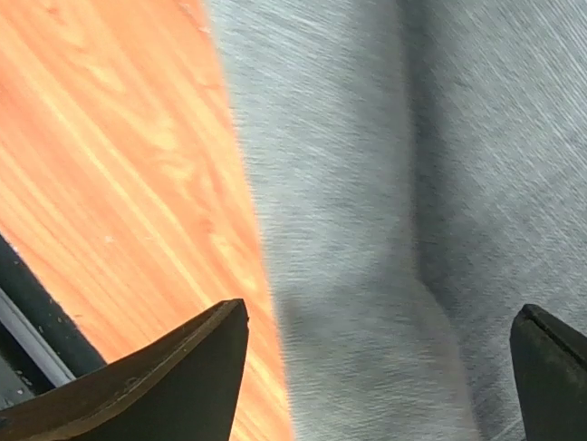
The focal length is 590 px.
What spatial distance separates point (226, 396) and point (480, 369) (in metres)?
0.087

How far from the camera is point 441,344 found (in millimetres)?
152

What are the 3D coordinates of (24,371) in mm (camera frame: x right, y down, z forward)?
(-110, 63, 257)

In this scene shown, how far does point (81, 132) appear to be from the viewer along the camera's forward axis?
218 millimetres

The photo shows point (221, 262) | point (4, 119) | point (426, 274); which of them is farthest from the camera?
point (4, 119)

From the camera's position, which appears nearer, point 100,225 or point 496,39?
point 496,39

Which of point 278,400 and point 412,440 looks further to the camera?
point 278,400

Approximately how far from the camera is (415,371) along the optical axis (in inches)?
5.78

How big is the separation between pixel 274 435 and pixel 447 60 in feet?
0.472

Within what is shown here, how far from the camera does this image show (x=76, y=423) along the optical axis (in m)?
0.078

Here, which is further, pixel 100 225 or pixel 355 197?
pixel 100 225

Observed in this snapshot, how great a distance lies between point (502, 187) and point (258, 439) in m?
0.129

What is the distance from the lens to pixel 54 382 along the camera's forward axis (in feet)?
0.862

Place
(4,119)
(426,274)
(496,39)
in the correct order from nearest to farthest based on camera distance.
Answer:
(496,39) → (426,274) → (4,119)

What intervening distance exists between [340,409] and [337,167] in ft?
0.203

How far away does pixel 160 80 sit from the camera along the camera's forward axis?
0.660ft

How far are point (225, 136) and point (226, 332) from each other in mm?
80

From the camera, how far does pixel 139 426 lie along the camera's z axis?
9.0cm

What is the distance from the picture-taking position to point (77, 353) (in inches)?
10.47

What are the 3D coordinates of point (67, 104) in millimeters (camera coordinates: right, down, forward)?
(-77, -40, 217)

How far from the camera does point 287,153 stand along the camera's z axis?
0.479 feet

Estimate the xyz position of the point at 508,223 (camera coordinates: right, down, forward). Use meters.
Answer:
(0.064, 0.001, 0.166)

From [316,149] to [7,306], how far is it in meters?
0.190
